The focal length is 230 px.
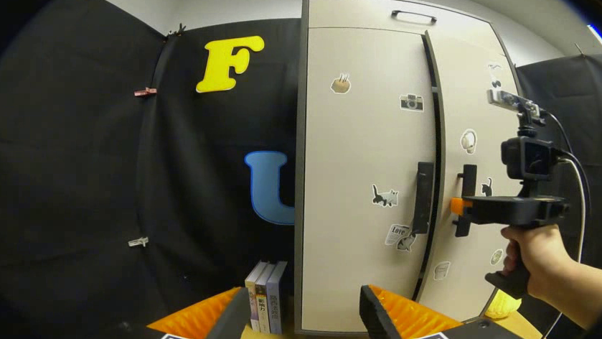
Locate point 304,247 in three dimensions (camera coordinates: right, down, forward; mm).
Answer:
(8, 179, 440)

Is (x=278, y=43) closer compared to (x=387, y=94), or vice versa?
(x=387, y=94)

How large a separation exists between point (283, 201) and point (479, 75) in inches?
30.80

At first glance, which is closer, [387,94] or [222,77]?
[387,94]

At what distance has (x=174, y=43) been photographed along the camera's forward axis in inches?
32.83

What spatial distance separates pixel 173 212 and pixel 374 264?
828 millimetres

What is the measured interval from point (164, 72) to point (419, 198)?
1.121 m

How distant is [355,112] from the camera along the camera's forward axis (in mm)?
416

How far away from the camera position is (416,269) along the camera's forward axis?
15.94 inches

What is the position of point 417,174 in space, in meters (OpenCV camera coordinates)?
(0.207, 0.008, 0.370)

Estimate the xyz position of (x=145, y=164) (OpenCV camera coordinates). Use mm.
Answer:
(-653, -33, 810)

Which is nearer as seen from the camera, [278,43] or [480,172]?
[480,172]

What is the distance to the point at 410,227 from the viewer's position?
0.407m

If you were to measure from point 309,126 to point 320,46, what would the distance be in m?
0.207

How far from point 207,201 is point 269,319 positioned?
1.834ft

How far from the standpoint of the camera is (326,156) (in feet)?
1.397

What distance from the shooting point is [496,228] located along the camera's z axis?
363 millimetres

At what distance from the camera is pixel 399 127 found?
0.404 meters

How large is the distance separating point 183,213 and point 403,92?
36.31 inches

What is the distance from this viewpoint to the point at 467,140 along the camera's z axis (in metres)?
0.380

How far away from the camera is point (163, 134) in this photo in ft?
2.758
